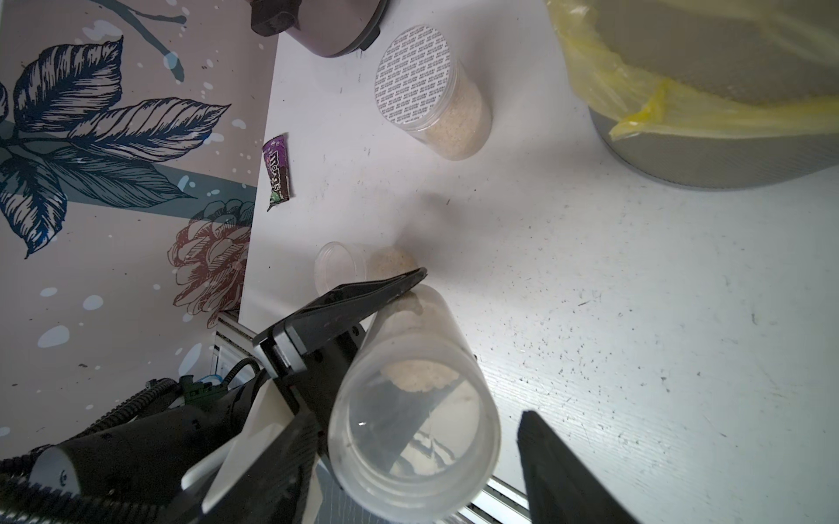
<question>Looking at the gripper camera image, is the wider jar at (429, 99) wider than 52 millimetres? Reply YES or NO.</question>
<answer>YES</answer>
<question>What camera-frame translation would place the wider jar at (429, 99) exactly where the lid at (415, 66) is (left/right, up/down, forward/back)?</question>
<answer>left: 13 millimetres, then up: 32 millimetres, then forward: 8 millimetres</answer>
